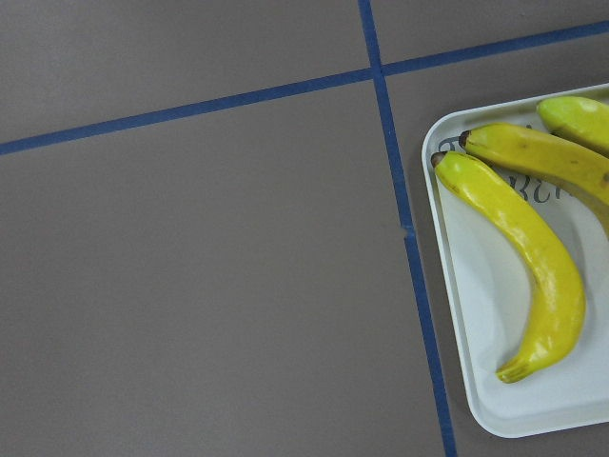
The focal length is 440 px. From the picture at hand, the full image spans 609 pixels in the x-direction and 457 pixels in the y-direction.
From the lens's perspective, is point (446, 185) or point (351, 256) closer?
point (446, 185)

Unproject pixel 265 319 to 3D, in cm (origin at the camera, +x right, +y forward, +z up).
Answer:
(-3.3, 37.5, -7.5)

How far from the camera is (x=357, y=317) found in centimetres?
37.2

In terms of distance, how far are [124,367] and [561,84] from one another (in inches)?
17.30

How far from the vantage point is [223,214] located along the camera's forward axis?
1.235 ft

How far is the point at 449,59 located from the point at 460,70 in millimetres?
13

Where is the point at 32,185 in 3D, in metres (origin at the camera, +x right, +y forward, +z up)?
(-0.237, 0.384, 0.040)

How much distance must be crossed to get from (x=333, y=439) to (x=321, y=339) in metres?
0.084

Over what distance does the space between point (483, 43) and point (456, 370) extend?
0.274m

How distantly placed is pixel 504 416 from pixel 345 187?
230mm

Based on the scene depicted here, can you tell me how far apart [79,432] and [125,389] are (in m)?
0.056

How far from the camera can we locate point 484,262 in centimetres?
36.7

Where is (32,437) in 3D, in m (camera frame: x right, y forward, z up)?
(-0.237, 0.383, -0.180)

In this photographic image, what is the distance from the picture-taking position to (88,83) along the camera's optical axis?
382mm

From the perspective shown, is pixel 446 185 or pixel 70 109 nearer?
pixel 446 185

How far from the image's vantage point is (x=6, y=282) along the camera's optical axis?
0.385 m

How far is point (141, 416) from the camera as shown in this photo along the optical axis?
37.9 centimetres

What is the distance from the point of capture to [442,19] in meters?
0.369

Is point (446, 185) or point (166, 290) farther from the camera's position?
point (166, 290)

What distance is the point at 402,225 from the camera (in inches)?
14.59

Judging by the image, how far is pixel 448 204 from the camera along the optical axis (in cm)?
36.8
